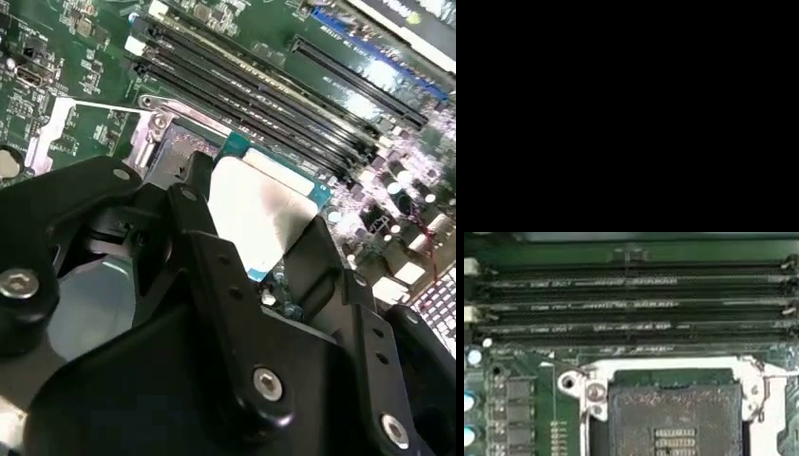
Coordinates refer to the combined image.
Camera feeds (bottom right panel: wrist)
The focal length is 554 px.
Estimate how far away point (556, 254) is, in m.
0.262
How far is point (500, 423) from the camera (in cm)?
25.9
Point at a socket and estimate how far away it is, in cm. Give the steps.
Location: (677, 445)
Edge pixels: (610, 445), (741, 442)
Size in pixels = √((741 - 610)² + (445 - 442)²) = 131 px
Real size ≈ 6.1 cm
Depth = focal length × real size / size in pixels = 554 × 6.1 / 131 = 25.8 cm
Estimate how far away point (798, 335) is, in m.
0.262
